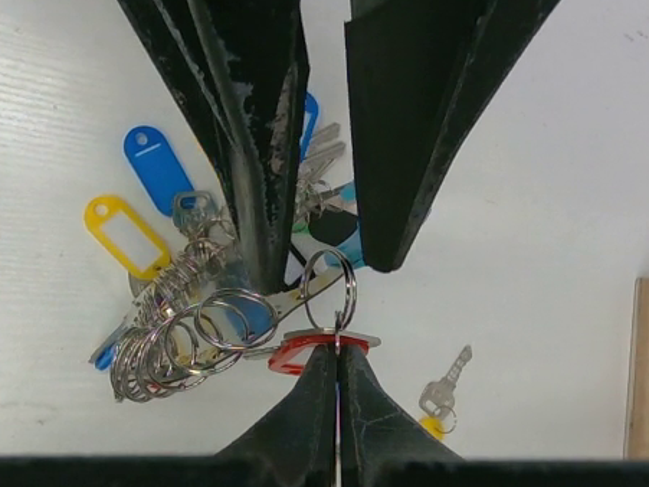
Q1. L/R offset to the yellow tag at pixel 111,221 from the tips?
A) 4.5 inches left
B) 4.5 inches right
A1. A) 4.5 inches left

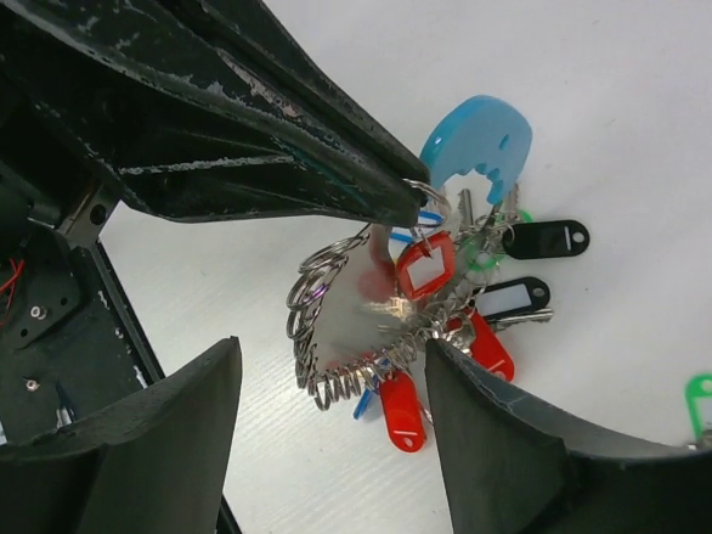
Q2. L/R offset to the red tag at pixel 396,389 from the tips?
A) 1.3 inches right
B) 1.3 inches left
A2. A) 1.3 inches right

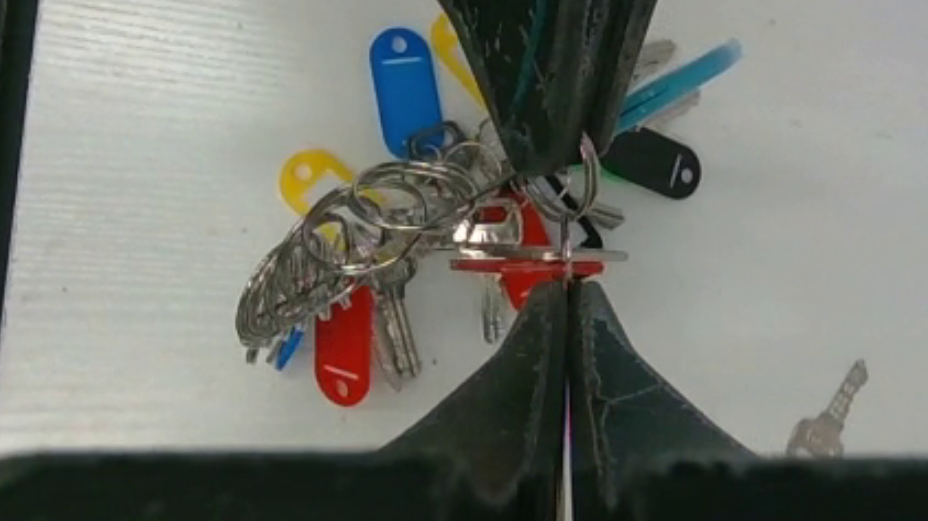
Q3. L/R offset to the red-tagged key at pixel 344,335 from the tips?
A) 3.0 inches left
B) 3.0 inches right
A3. A) 3.0 inches left

